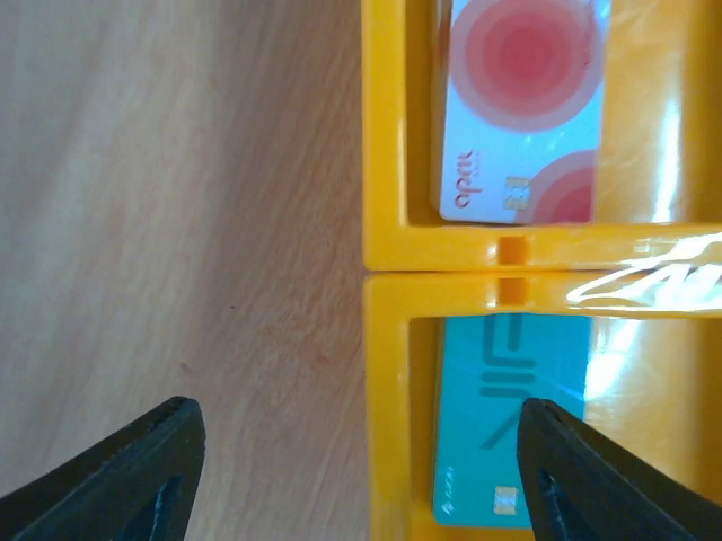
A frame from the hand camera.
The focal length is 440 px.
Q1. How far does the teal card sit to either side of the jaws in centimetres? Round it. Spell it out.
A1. right five centimetres

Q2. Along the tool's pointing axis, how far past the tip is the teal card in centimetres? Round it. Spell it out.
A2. six centimetres

